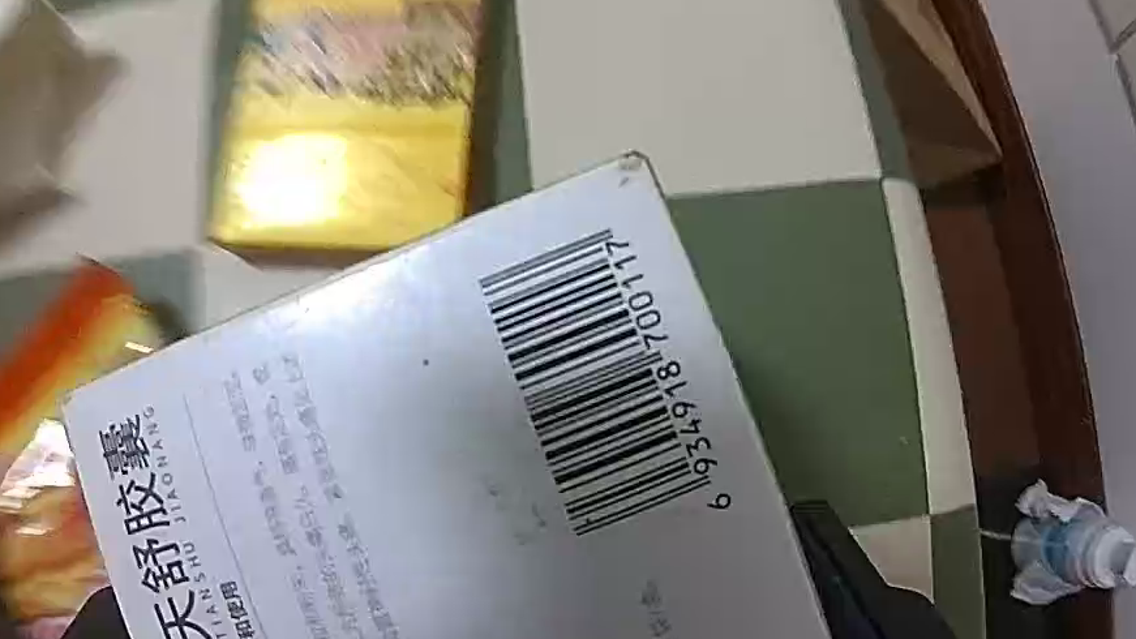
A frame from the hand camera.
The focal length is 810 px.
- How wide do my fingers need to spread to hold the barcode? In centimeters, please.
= 1.3
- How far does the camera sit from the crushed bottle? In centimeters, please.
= 43.5
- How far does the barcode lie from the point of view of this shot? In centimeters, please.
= 7.3
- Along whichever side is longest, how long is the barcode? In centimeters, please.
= 2.6
